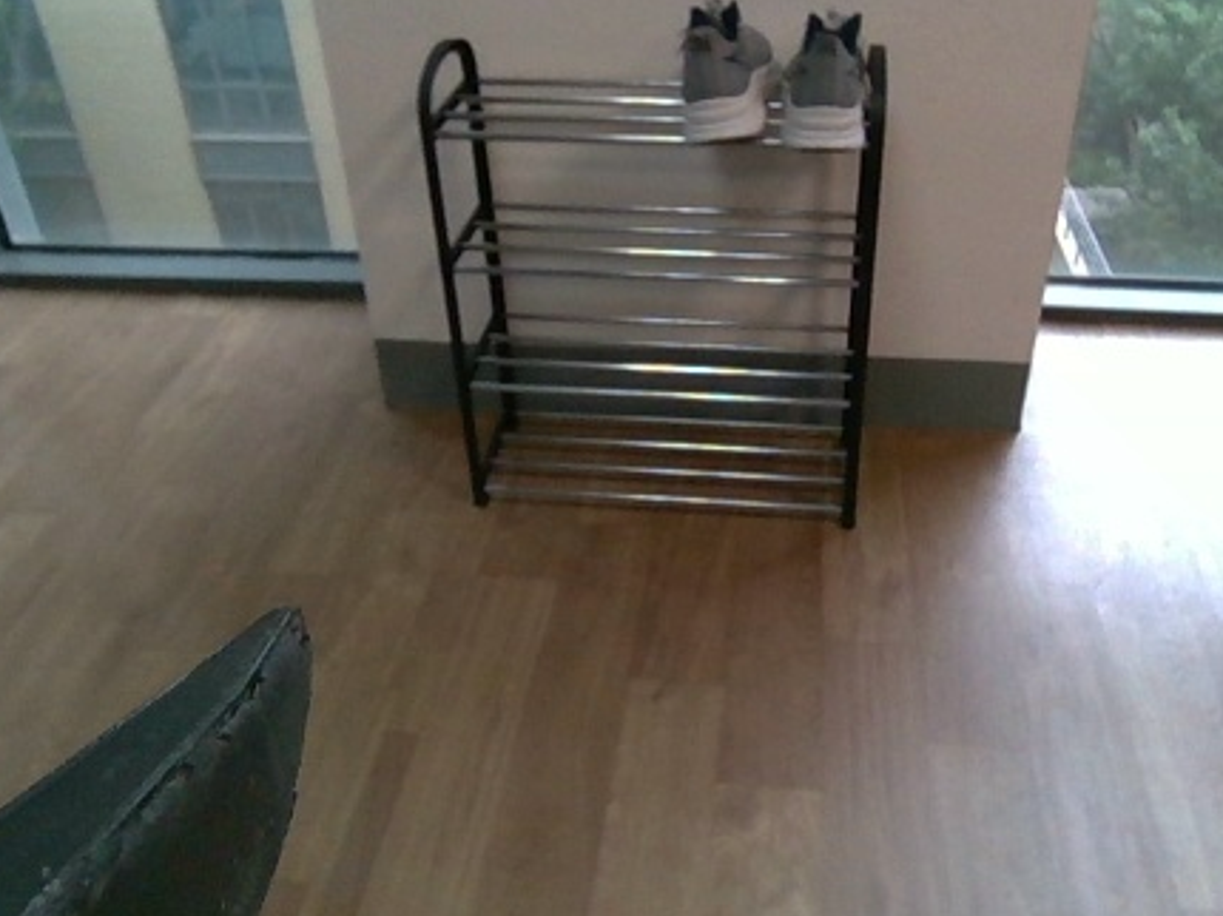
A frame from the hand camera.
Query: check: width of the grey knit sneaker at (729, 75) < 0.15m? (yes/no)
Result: yes
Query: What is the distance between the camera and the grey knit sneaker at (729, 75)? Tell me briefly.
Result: Around 1.20m.
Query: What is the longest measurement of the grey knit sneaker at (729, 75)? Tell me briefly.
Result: About 0.14m.
